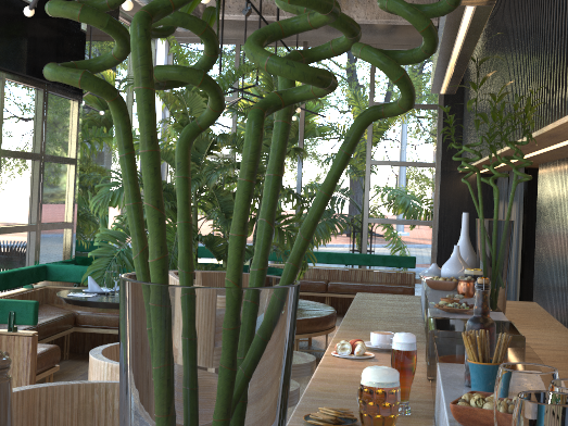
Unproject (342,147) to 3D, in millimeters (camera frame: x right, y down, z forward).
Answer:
(66, -74, 1081)

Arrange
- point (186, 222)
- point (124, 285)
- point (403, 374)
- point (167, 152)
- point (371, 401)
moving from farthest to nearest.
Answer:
1. point (167, 152)
2. point (403, 374)
3. point (371, 401)
4. point (186, 222)
5. point (124, 285)

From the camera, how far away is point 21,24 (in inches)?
345

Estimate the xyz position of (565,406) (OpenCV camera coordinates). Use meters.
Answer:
(0.37, 0.25, 1.26)

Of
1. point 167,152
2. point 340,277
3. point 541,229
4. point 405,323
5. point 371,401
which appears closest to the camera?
point 371,401

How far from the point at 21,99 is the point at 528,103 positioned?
5793 millimetres

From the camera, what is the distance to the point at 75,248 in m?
9.67

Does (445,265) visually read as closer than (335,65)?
Yes

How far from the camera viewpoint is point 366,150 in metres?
13.5

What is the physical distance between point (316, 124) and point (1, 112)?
5.75 metres

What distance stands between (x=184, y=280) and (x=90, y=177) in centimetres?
904

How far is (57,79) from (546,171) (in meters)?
7.79

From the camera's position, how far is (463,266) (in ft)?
16.4

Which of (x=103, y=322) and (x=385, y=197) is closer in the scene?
(x=103, y=322)

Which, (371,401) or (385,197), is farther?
(385,197)

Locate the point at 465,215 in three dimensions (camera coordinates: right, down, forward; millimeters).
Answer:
(983, 14, 5189)

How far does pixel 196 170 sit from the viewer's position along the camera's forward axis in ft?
32.9

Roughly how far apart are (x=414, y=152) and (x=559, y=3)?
874 cm

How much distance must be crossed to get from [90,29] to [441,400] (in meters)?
8.06

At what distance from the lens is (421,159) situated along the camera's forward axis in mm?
13411

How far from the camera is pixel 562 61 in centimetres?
450

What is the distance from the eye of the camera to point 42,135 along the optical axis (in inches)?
380

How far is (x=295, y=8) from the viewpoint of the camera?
1133mm
